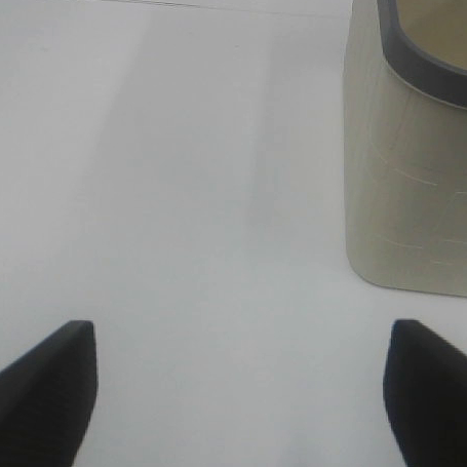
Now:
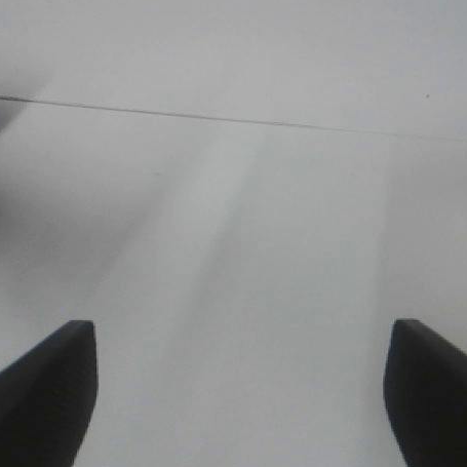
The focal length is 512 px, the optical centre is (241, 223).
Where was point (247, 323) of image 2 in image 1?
[136, 172]
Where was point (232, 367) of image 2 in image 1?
[124, 206]
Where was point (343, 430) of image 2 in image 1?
[226, 241]
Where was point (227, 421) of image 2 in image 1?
[123, 246]
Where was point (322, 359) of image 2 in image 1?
[206, 192]
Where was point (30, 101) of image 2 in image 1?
out of view
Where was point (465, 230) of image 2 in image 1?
[325, 86]
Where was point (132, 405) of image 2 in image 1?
[29, 245]
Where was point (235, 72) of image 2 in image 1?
out of view
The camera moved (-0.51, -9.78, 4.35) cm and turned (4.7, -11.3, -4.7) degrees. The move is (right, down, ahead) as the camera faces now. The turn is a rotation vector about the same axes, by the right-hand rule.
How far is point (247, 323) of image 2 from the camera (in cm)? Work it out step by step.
In image 1: (136, 172)
Lens distortion: small
Corrected for the turn = (136, 172) rotated by (-4.7, 11.3, 4.7) degrees = (241, 211)
Parallax in y = 211 - 323 = -112 px
Pixels from centre = 211 - 223 = -12 px
Depth = (focal length · move down - pixels from centre · move ahead) / parallax = (512 · (-9.78) - (-12) · 4.35) / (-112) = (-5007.36 - (-52.2)) / (-112) = -4955.16 / (-112) = 44.2 cm
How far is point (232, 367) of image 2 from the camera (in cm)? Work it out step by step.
In image 1: (124, 206)
Lens distortion: small
Corrected for the turn = (124, 206) rotated by (-4.7, 11.3, 4.7) degrees = (227, 243)
Parallax in y = 243 - 367 = -124 px
Pixels from centre = 243 - 223 = 20 px
Depth = (focal length · move down - pixels from centre · move ahead) / parallax = (512 · (-9.78) - 20 · 4.35) / (-124) = (-5007.36 - 87) / (-124) = -5094.36 / (-124) = 41.1 cm
